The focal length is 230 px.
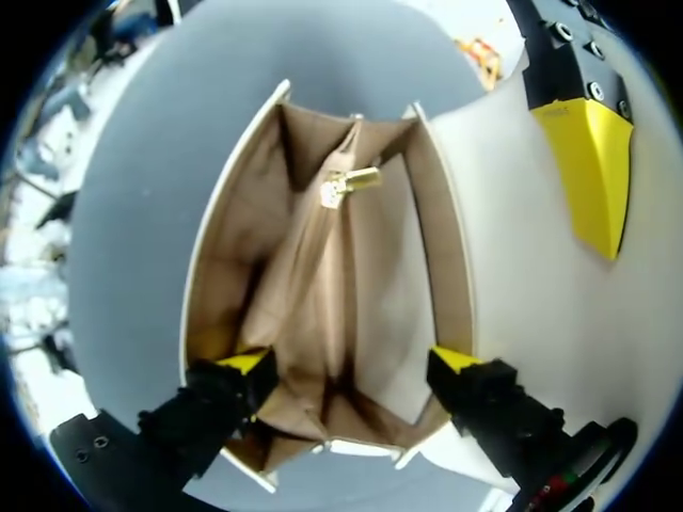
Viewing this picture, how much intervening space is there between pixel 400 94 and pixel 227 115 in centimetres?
22.5

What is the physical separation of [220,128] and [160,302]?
0.173 meters

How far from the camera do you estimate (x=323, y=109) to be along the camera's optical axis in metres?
0.204

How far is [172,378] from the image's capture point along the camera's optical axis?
136mm

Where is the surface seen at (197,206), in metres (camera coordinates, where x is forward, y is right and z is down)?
(0.159, -0.134, -0.052)

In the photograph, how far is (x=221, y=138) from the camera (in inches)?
6.58

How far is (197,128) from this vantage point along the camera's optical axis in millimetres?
158

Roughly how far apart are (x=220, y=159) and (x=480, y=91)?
53.3cm

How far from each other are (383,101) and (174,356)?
0.359 m

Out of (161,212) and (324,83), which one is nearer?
(161,212)

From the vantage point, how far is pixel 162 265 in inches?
5.67

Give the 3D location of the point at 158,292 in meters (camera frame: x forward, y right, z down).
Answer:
(0.141, -0.166, 0.023)

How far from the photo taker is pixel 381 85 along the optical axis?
235mm

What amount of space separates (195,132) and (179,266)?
0.134m

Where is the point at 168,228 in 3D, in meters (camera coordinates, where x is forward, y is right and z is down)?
(0.147, -0.160, -0.032)

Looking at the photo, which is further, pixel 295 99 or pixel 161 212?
pixel 295 99

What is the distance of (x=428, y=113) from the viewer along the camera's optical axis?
0.257m

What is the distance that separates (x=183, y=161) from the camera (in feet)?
0.503

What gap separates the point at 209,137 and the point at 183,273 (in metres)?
0.133

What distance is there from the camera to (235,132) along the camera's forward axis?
0.172m
